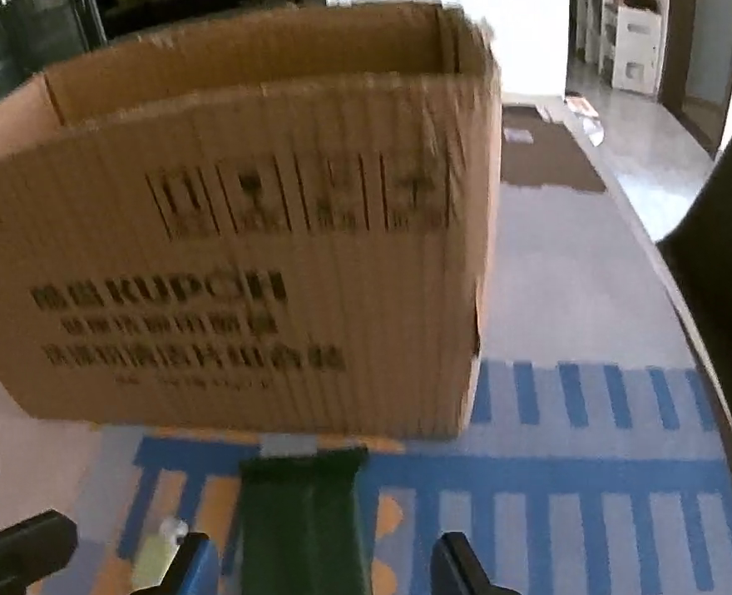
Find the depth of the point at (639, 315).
About 10.3in.
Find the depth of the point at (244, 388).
About 7.7in.
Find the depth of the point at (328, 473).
About 7.4in.
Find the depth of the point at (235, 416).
About 8.3in.
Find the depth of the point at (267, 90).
About 4.5in.
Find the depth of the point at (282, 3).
About 51.5in.
